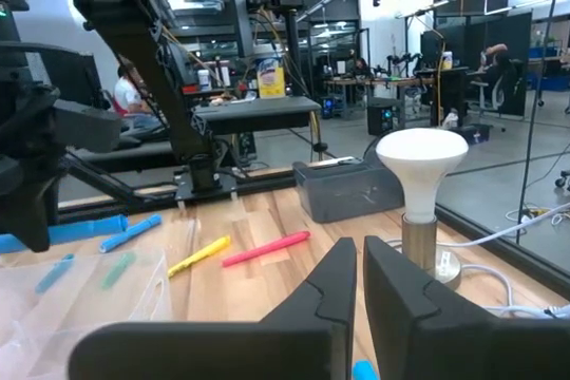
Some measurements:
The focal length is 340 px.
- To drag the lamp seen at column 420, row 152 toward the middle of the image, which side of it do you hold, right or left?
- left
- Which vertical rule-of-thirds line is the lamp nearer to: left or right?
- right
